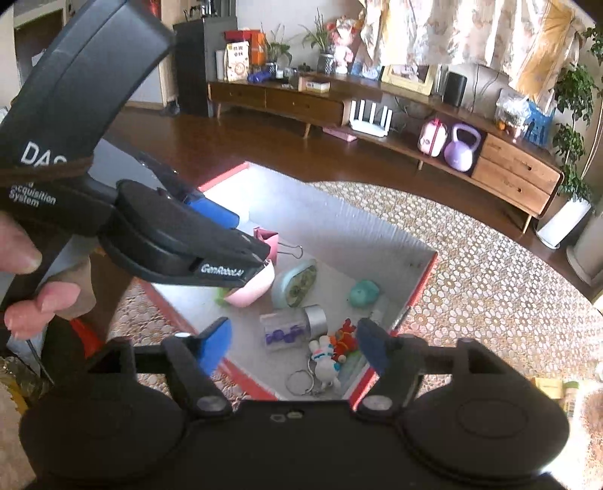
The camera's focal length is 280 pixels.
Can you estimate how wide the teal egg near column 365, row 293 actually is? (Unit: inches) Reply in plain English.
Approximately 1.6 in.
Estimate the camera's range to the purple kettlebell near column 457, row 153. (Unit: inches) Reply in plain English.
Roughly 51.3 in.
dist the purple kettlebell near column 457, row 153 to the teal egg near column 365, row 293? (Unit: inches) Reply in plain English.
Somewhere around 55.3 in.
